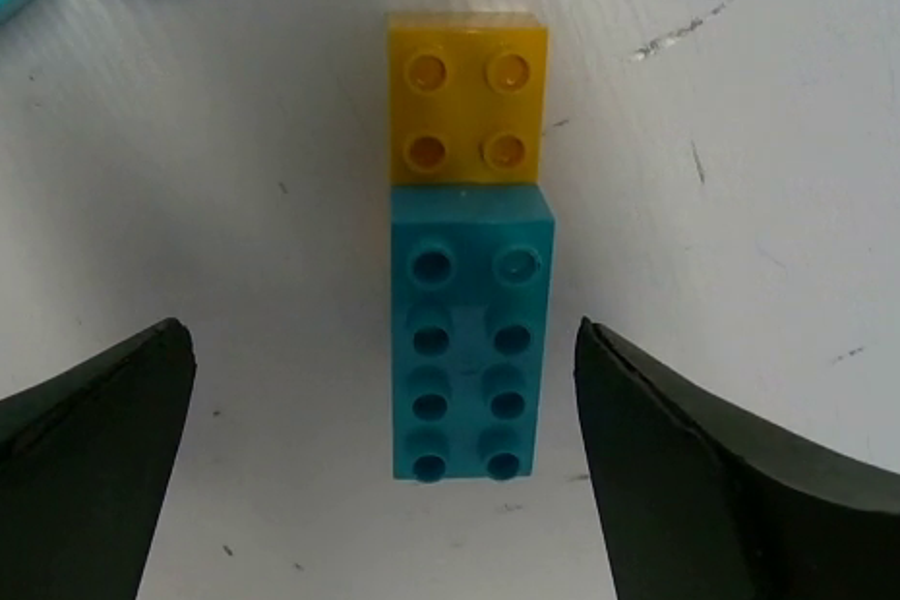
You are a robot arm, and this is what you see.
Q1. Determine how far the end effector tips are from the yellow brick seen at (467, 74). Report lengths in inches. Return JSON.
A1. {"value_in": 2.1}

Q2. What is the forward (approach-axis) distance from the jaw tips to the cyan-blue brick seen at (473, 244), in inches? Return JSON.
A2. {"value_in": 0.5}

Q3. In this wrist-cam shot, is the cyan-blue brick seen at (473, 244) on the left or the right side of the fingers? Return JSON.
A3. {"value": "right"}

